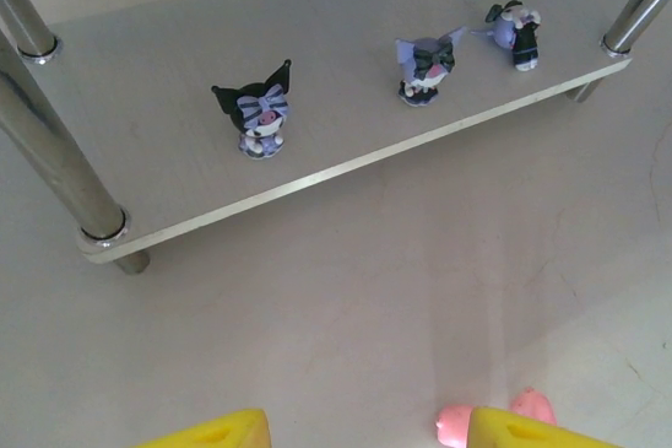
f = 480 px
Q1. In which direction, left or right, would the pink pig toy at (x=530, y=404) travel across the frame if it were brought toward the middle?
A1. left

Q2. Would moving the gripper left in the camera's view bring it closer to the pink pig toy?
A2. no

